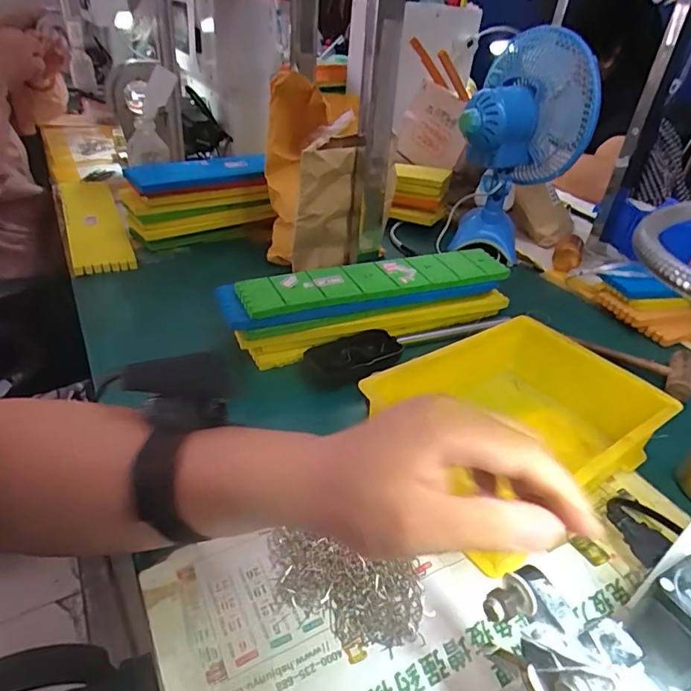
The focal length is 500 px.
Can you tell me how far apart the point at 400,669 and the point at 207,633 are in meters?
0.126

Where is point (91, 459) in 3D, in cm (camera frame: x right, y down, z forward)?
(-14.4, 6.5, 28.3)

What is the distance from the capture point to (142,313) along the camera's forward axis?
0.612 meters

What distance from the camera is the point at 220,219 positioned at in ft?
2.579

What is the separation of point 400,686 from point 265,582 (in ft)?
0.362

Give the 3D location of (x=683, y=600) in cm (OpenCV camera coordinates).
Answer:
(17.4, 13.1, 25.6)

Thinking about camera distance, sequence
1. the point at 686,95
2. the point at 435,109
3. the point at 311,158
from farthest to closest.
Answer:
the point at 435,109, the point at 686,95, the point at 311,158

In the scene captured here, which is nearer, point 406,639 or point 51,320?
point 406,639

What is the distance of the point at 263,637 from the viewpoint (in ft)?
1.064

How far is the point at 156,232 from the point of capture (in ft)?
2.400

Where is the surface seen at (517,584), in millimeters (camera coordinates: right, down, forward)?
(81, 112, 233)

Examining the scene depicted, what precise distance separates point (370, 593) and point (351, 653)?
4.0cm

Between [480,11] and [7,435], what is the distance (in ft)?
3.770

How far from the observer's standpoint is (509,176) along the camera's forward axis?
0.767m

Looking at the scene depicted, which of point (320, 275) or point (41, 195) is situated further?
point (41, 195)

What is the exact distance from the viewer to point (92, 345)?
57.7cm

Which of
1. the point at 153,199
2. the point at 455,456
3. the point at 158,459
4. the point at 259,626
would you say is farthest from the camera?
the point at 153,199

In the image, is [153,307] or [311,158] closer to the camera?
[311,158]

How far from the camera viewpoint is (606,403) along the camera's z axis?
51.8 cm

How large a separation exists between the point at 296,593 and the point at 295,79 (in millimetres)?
594

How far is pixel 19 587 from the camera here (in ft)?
3.427

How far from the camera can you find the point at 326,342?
0.568m

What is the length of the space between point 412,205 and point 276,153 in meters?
0.295
